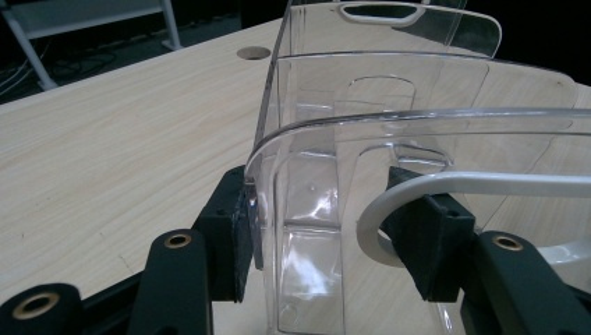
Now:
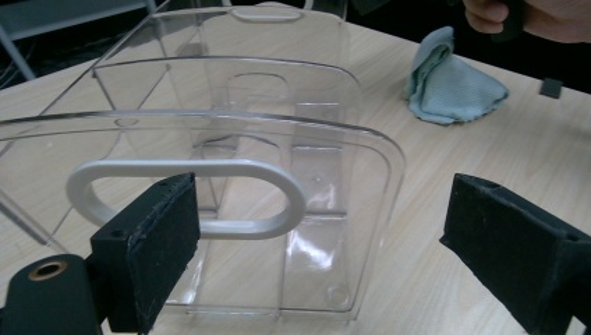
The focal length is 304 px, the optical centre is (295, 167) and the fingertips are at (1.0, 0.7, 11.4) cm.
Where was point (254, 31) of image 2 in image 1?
[362, 33]
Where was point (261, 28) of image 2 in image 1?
[369, 31]
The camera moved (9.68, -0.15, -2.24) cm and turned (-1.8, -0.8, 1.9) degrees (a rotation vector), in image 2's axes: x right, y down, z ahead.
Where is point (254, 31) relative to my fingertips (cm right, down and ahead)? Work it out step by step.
In image 1: (362, 33)
Lens distortion: small
Without the rotation = (362, 33) rotated by (1.8, 0.8, -1.9) degrees = (363, 19)
Disparity in x = 363 − 254 = 109 px
Pixels from centre = 363 − 295 = 68 px
Depth = (focal length × move right − pixels from centre × move ahead) / disparity = (304 × 9.68 − 68 × (-2.24)) / 109 = (2942.72 − (-152.32)) / 109 = 3095.04 / 109 = 28.4 cm
Right of the camera ≈ -3.9 cm
Down from the camera ≈ -12.8 cm
From the fingertips = (right, down, depth) − fingertips = (-3.9, -12.8, 28.4) − (1.0, 0.7, 11.4) = (-4.9, -13.5, 17.0) cm
Between the fingers? no
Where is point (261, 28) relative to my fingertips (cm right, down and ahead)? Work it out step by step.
In image 1: (369, 31)
Lens distortion: small
Without the rotation = (369, 31) rotated by (1.8, 0.8, -1.9) degrees = (370, 16)
Disparity in x = 370 − 261 = 109 px
Pixels from centre = 370 − 295 = 75 px
Depth = (focal length × move right − pixels from centre × move ahead) / disparity = (304 × 9.68 − 75 × (-2.24)) / 109 = (2942.72 − (-168)) / 109 = 3110.72 / 109 = 28.5 cm
Right of the camera = (x − centre x) × depth / focal length = (261 − 295) × 28.5 / 304 = -3.2 cm
Down from the camera = (y − centre y) × depth / focal length = (28 − 167) × 28.5 / 304 = -13.0 cm
From the fingertips = (right, down, depth) − fingertips = (-3.2, -13.0, 28.5) − (1.0, 0.7, 11.4) = (-4.2, -13.7, 17.1) cm
Between the fingers? no
